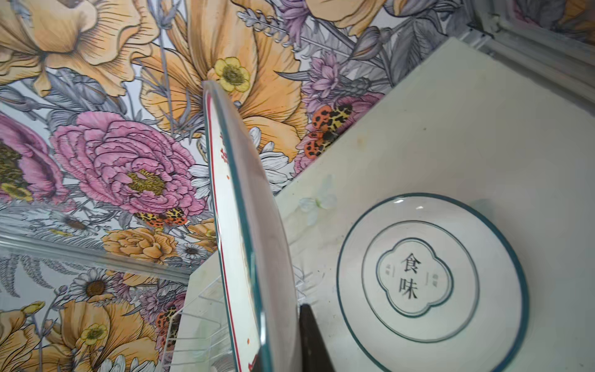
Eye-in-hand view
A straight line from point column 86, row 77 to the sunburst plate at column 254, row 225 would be 20.4 inches long.
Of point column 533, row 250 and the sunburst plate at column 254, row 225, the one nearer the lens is the sunburst plate at column 254, row 225.
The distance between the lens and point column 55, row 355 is 25.2 inches.
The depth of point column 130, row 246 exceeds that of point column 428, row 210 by 20.5 inches.
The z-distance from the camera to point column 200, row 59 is 14.4 inches.
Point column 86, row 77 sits 14.8 inches from the camera.
